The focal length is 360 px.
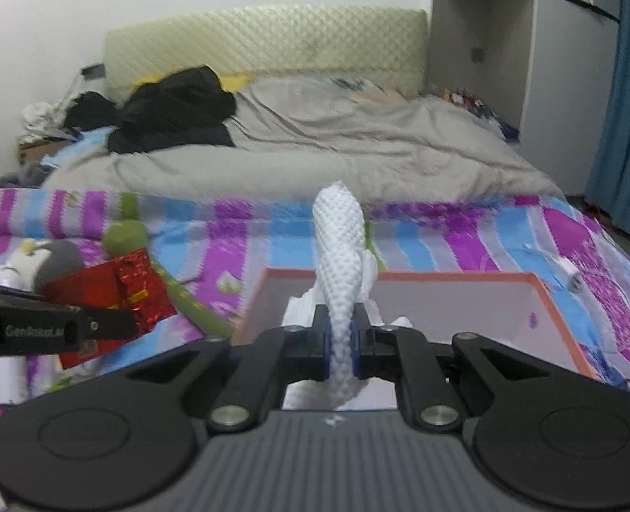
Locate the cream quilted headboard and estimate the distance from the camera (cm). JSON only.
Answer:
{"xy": [273, 45], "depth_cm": 164.5}

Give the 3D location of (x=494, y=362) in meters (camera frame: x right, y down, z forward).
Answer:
(0.048, 0.029, 0.085)

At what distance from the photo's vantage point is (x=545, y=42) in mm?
1291

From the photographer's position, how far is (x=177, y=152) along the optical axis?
873 millimetres

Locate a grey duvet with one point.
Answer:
[330,151]

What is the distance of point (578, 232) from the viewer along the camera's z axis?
0.58 m

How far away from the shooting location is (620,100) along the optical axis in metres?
1.42

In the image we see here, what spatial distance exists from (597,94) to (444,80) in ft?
3.25

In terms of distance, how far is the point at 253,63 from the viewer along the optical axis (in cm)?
169.3

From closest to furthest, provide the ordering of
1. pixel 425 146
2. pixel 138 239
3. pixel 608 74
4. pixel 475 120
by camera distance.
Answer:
1. pixel 138 239
2. pixel 425 146
3. pixel 475 120
4. pixel 608 74

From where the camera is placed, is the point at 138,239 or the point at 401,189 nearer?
the point at 138,239

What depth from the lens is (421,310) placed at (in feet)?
1.42

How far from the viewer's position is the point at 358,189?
0.71 metres

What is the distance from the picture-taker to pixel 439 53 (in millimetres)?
1731

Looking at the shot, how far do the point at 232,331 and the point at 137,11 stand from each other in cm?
201.6

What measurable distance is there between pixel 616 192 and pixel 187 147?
2.36 meters

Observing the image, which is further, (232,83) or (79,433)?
(232,83)

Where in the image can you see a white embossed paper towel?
(338, 257)

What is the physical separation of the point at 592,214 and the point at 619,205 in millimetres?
246

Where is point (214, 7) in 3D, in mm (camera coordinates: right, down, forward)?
(-572, -1336, 1555)
